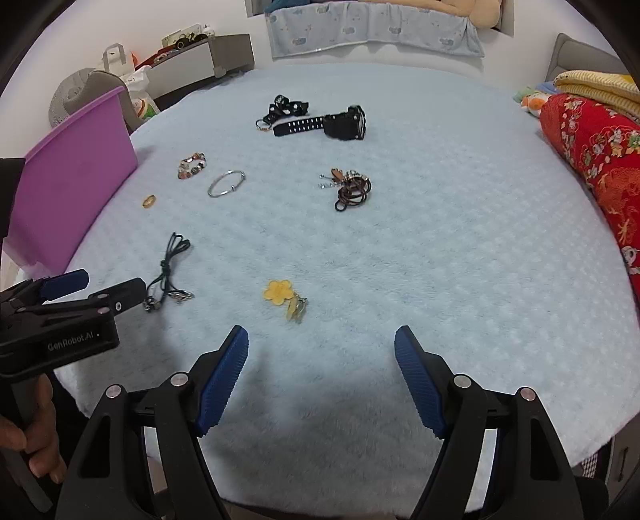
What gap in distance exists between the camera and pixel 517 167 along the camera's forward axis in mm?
269

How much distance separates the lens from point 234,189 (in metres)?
0.254

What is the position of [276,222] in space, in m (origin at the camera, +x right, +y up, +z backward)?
(-0.040, 0.045, -0.213)

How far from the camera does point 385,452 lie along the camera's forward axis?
0.344 feet

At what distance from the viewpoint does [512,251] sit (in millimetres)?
177

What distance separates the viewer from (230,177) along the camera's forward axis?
10.68 inches

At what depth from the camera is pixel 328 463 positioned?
104 mm

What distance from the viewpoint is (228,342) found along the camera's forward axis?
9.8 cm

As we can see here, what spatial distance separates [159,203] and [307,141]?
218 mm

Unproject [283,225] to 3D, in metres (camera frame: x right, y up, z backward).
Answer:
(-0.034, 0.042, -0.211)

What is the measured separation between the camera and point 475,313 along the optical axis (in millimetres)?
148

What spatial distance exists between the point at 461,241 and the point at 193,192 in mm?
298

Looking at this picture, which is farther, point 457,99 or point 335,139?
point 457,99

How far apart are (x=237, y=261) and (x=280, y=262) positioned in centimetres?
3.7

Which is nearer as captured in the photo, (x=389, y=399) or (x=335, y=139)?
(x=389, y=399)

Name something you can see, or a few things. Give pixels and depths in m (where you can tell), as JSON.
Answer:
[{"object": "black watch", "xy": [328, 122], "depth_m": 0.294}, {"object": "red patterned quilt", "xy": [600, 160]}, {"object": "grey cabinet", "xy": [200, 59]}, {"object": "yellow blanket", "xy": [592, 86]}, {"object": "black spotted strap", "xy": [285, 107], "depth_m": 0.371}, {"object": "yellow flower charm", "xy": [285, 296], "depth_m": 0.168}]

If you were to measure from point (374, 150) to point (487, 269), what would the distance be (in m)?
0.205

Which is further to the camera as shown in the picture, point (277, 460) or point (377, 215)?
point (377, 215)
